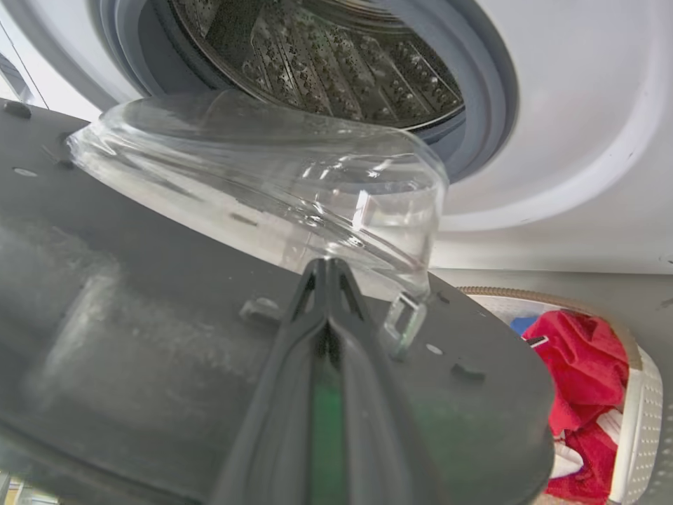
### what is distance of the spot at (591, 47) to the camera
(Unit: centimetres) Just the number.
16.7

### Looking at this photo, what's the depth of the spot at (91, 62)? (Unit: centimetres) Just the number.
29.9

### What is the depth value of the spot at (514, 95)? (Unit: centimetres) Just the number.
21.5

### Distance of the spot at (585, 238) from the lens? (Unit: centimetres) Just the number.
35.6

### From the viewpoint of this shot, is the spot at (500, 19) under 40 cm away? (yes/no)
yes

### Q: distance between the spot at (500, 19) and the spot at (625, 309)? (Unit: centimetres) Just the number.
46.6

